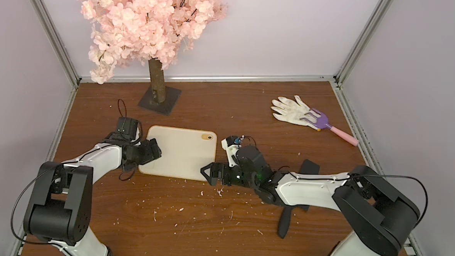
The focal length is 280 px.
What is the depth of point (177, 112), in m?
1.160
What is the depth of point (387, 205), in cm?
48.1
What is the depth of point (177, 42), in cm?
89.0
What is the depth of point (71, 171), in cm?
52.0
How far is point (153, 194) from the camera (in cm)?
90.7
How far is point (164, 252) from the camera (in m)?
0.801
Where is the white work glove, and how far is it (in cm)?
(286, 110), 112.2 cm
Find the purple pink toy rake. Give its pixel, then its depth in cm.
(322, 122), 106.8 cm
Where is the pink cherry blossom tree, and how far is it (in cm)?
(145, 20), 65.8 cm
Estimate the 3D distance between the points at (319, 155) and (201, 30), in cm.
61.7
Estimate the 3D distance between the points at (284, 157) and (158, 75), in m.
0.543
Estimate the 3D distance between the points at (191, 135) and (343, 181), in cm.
61.9
